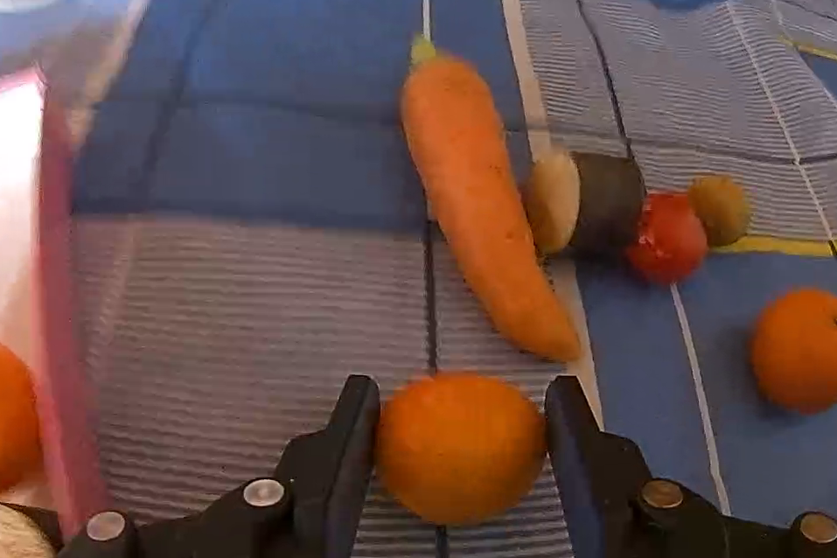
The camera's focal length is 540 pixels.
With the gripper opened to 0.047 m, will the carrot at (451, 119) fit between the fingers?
Yes
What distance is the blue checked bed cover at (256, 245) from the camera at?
About 14.9 cm
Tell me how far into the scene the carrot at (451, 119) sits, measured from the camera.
About 15.7 cm
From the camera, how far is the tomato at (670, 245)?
About 15.4 cm
